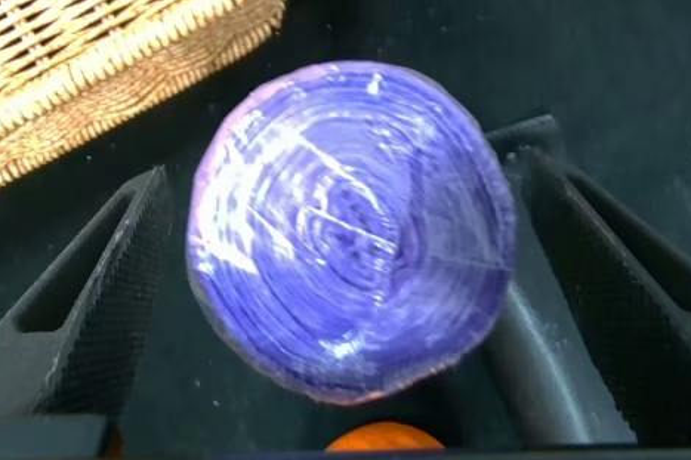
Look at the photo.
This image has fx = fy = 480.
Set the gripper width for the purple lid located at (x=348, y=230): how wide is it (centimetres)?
Probably around 6.3 cm.

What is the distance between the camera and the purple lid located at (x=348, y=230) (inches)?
Roughly 3.3 in from the viewpoint.

